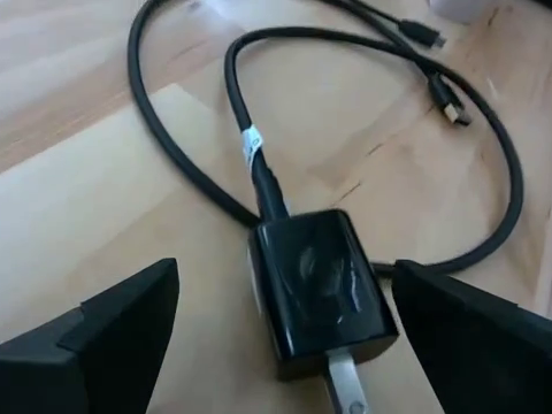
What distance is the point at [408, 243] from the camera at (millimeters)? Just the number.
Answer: 161
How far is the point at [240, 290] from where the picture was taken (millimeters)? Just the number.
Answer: 125
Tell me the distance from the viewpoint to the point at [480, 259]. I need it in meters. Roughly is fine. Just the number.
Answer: 0.16
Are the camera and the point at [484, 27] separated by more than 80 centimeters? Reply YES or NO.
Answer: NO
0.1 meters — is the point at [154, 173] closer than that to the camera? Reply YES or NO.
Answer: NO
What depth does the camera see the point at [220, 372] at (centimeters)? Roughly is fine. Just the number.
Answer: 11
